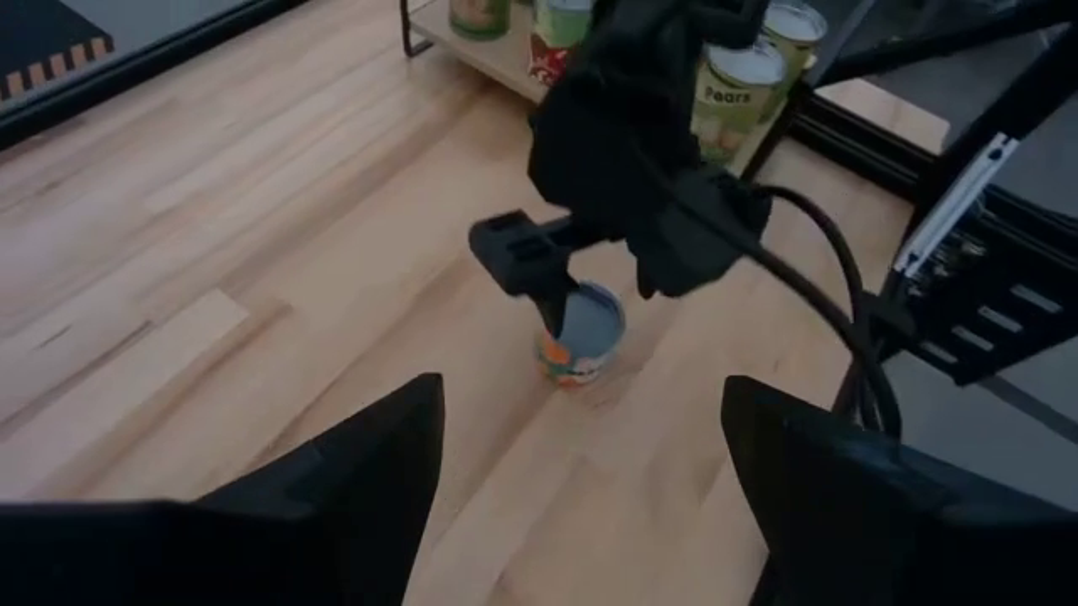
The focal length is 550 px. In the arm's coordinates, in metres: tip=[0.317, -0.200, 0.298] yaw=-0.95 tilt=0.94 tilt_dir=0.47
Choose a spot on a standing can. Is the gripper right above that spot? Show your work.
Standing can: pixel (587, 330)
Spot straight below the gripper: (464, 582)
Gap right in the picture ≈ 0.066 m
Gap up in the picture ≈ 0.152 m
Picture right, in the arm's axes = (cos(yaw), sin(yaw)) = (cos(-0.95), sin(-0.95)) = (0.582, -0.813)
Picture up, in the arm's axes = (-sin(yaw), cos(yaw)) = (0.813, 0.582)
Move = gap right × picture right + gap up × picture up = 0.066 × (0.582, -0.813) + 0.152 × (0.813, 0.582) = (0.162, 0.035) m
Target = tip + move = (0.317, -0.200) + (0.162, 0.035) = (0.479, -0.165) m
Distance to move = √(0.162² + 0.035²) = 0.166 m
Lined up (within 0.02 m)? 0.166 ≥ 0.02, so no
